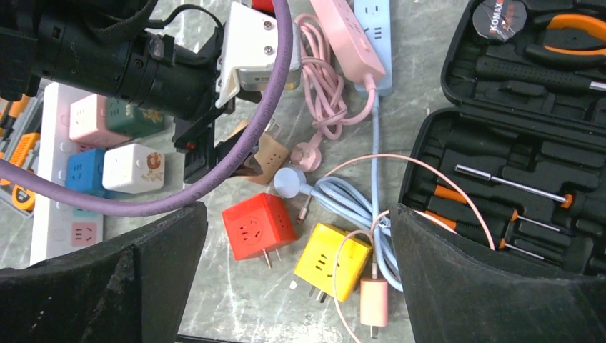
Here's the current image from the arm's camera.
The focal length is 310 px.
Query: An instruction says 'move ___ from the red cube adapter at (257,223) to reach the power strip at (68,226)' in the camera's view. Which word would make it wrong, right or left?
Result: right
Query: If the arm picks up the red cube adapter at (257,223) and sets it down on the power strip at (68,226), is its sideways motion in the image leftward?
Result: yes
